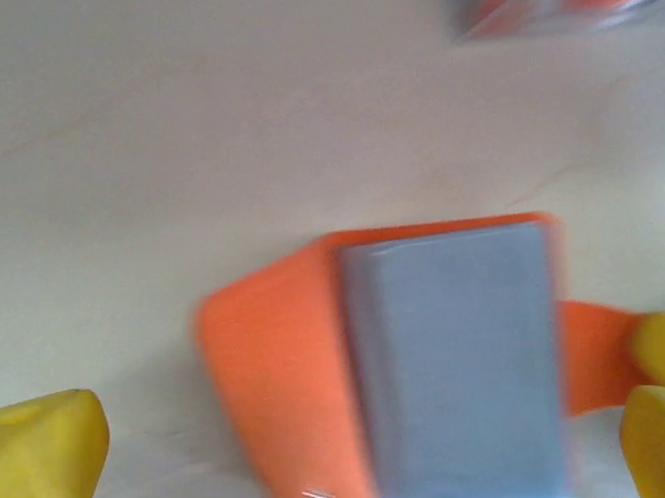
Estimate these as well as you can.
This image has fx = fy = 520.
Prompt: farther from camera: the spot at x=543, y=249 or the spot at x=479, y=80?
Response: The spot at x=479, y=80.

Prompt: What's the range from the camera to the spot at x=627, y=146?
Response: 22.2 centimeters.

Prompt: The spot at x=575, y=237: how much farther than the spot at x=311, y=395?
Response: 5.4 centimeters.

